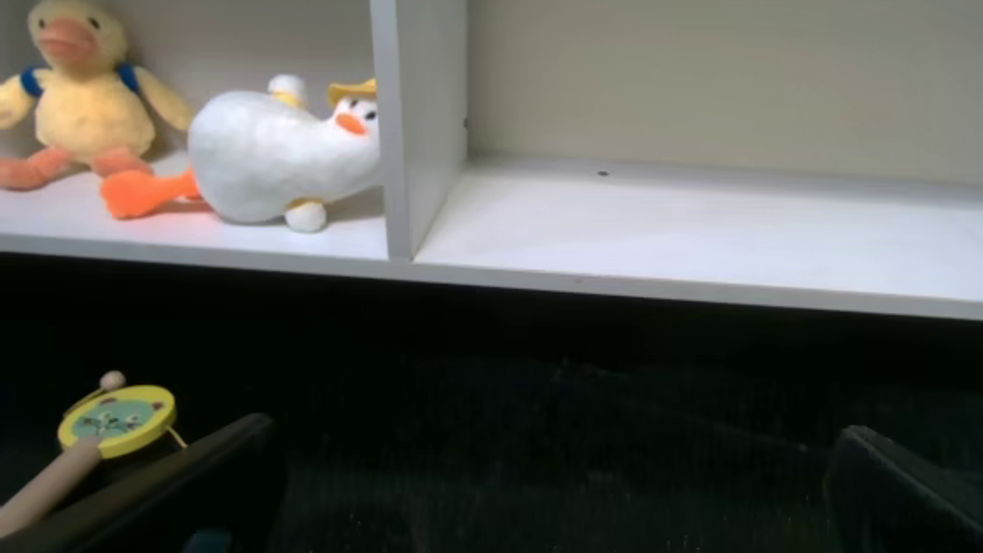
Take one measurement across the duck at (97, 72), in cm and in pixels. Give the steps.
Real size ≈ 11.0 cm
Opposite edges: (97, 7), (97, 168)
Apparent size = 168 - 7 = 161 px
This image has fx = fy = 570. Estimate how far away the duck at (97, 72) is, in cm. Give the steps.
Depth = focal length · real size / apparent size = 570 · 11.0 / 161 = 38.9 cm
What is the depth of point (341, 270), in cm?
31.7
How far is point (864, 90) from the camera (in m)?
0.45
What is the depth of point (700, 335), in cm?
41.9
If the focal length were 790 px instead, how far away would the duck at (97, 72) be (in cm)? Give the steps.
Depth = focal length · real size / apparent size = 790 · 11.0 / 161 = 54.0 cm
